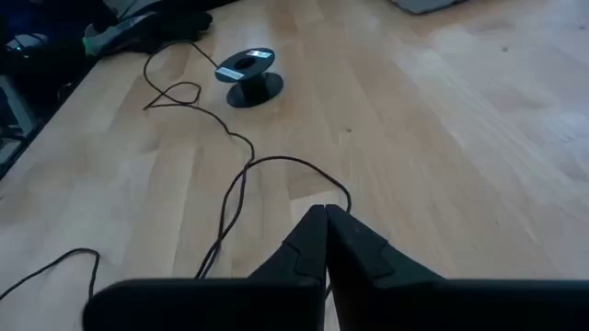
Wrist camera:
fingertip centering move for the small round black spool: 5.3cm to the left, 2.3cm up
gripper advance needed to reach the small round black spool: 24.2cm
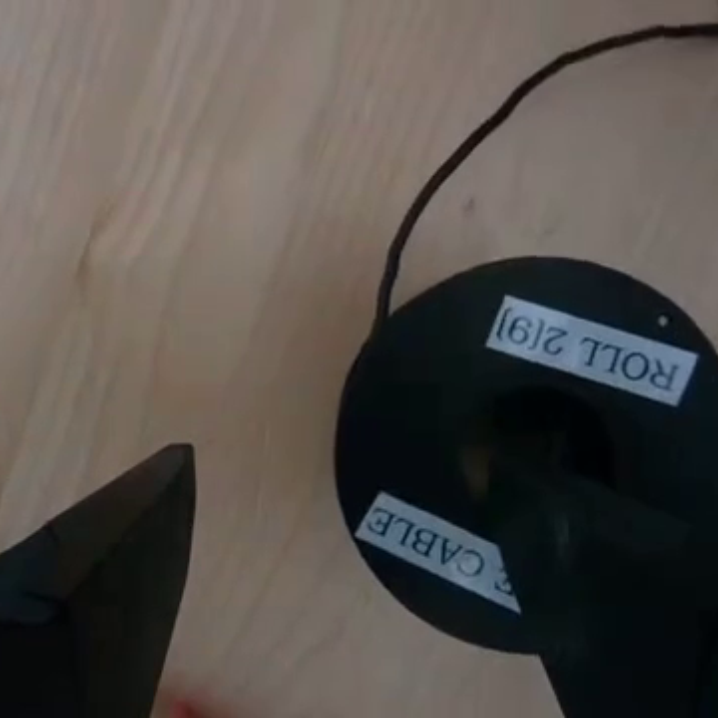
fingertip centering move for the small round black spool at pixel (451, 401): 1.6cm to the right, 1.5cm up
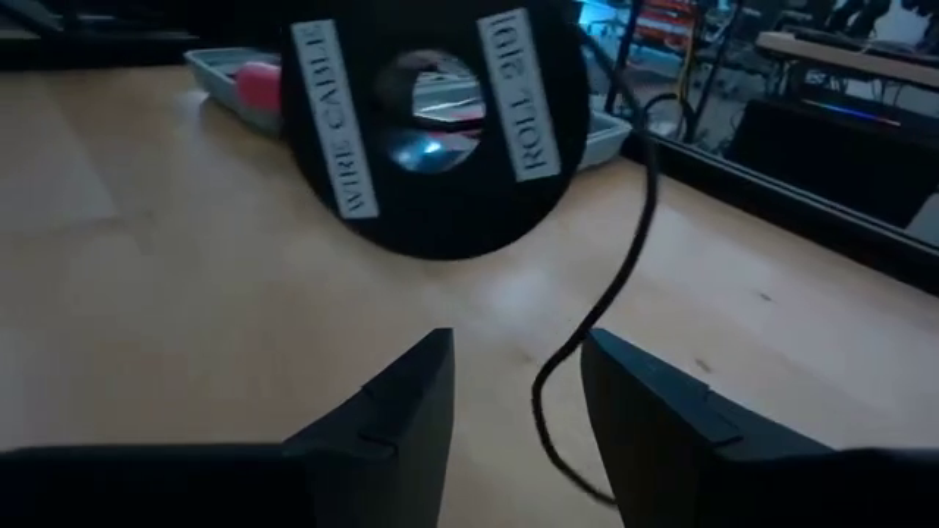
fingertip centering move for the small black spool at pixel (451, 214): 1.5cm to the left, 2.9cm up
